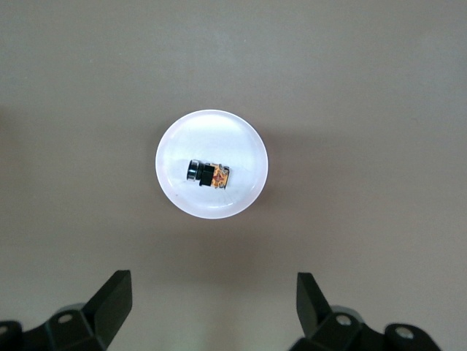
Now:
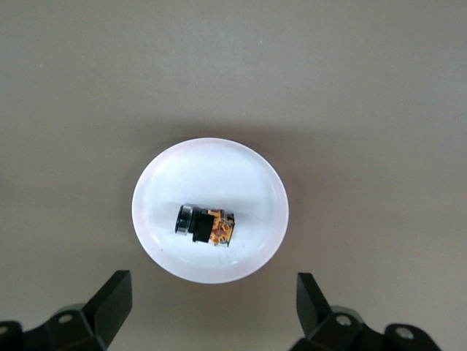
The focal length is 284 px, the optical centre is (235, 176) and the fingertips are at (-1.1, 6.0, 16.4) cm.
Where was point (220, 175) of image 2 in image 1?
[218, 138]
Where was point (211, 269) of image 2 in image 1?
[213, 209]
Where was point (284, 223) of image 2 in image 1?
[265, 172]
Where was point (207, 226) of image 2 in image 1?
[209, 174]
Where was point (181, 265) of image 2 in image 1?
[191, 206]
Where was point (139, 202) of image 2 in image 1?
[160, 159]
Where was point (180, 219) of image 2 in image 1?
[190, 170]
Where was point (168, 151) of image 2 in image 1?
[181, 120]
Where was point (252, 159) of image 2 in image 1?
[241, 126]
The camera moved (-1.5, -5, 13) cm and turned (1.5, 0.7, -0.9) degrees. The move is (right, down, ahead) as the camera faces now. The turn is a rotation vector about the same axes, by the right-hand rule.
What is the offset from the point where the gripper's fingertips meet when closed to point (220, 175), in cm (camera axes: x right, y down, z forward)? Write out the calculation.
Match in image 1: (218, 138)
Lens distortion: small
Corrected for the turn = (218, 138) rotated by (-1.5, -0.7, 0.9) degrees = (215, 145)
Shift in y = 145 - 175 = -30 px
Pixels from centre = 145 - 176 = -31 px
Depth = (focal length · move down - pixels from centre · move ahead) / shift = (284 · (-5) - (-31) · 13) / (-30) = (-1420 - (-403)) / (-30) = -1017 / (-30) = 33.9 cm
Right of the camera = (x - centre x) · depth / focal length = (220 - 235) · 33.9 / 284 = -1.8 cm
Down from the camera = (y - centre y) · depth / focal length = (175 - 176) · 33.9 / 284 = -0.1 cm
Offset = (right, down, depth) - fingertips = (-1.8, -0.1, 33.9) - (-1.1, 6.0, 16.4) = (-0.7, -6.1, 17.5) cm
Between the fingers? no
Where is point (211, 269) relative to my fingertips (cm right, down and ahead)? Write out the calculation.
Match in image 1: (213, 209)
Lens distortion: small
Corrected for the turn = (213, 209) rotated by (-1.5, -0.7, 0.9) degrees = (209, 216)
Shift in y = 216 - 269 = -53 px
Pixels from centre = 216 - 176 = 40 px
Depth = (focal length · move down - pixels from centre · move ahead) / shift = (284 · (-5) - 40 · 13) / (-53) = (-1420 - 520) / (-53) = -1940 / (-53) = 36.6 cm
Right of the camera = (x - centre x) · depth / focal length = (211 - 235) · 36.6 / 284 = -3.1 cm
Down from the camera = (y - centre y) · depth / focal length = (269 - 176) · 36.6 / 284 = 12.0 cm
Offset = (right, down, depth) - fingertips = (-3.1, 12.0, 36.6) - (-1.1, 6.0, 16.4) = (-2.0, 6.0, 20.2) cm
Between the fingers? no
